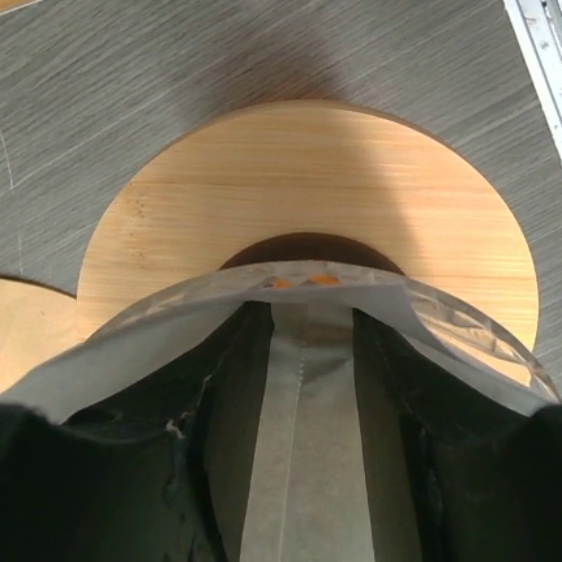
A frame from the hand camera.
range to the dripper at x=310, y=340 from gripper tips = 0.013 m.
